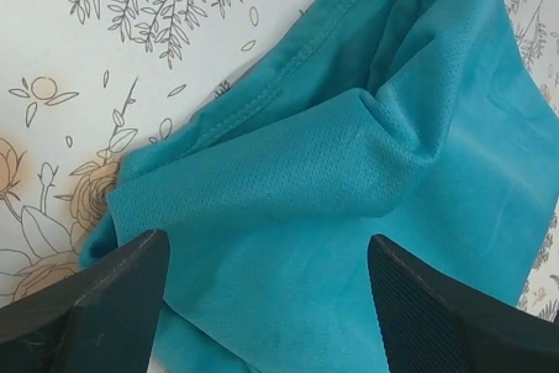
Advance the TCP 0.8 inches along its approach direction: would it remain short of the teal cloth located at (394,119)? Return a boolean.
True

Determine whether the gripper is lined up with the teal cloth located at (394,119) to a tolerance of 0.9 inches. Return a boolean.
False

